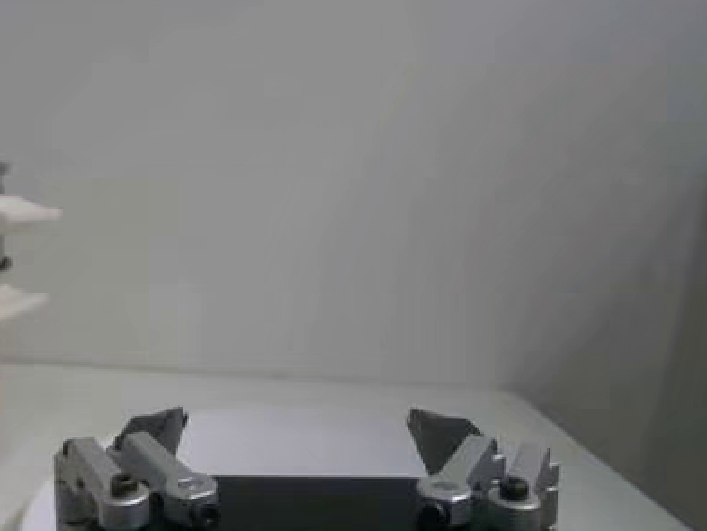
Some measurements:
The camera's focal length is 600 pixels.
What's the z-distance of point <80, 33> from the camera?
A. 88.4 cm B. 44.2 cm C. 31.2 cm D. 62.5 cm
D.
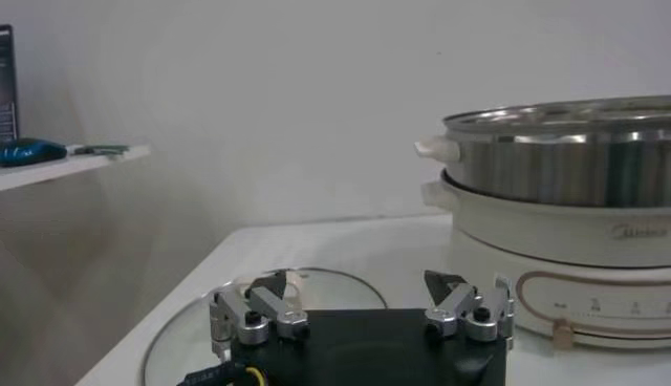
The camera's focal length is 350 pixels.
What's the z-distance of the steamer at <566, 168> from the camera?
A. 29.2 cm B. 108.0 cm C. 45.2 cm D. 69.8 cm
A.
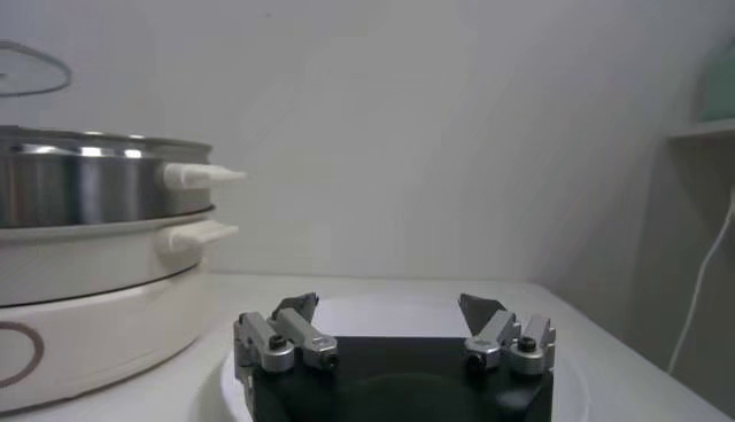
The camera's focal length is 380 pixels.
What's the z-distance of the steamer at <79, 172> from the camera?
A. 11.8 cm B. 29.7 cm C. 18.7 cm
B.
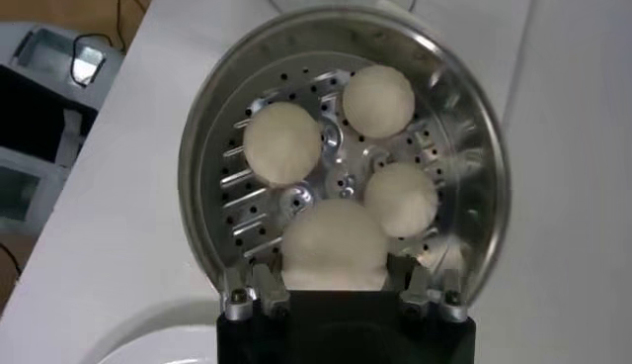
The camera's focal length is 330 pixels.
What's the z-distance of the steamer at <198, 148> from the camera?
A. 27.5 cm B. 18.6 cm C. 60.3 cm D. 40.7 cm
A.
